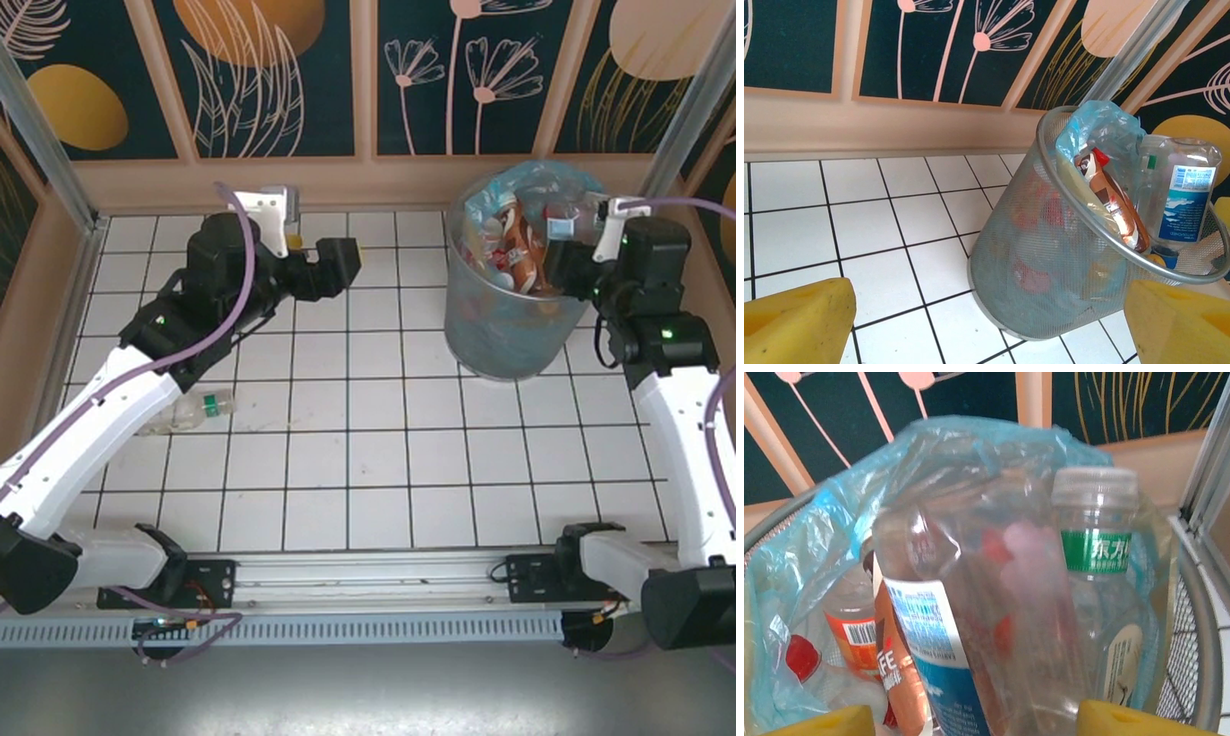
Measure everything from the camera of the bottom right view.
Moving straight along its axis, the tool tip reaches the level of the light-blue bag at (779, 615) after 102 mm.
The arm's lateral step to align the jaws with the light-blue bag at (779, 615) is 107 mm to the left.
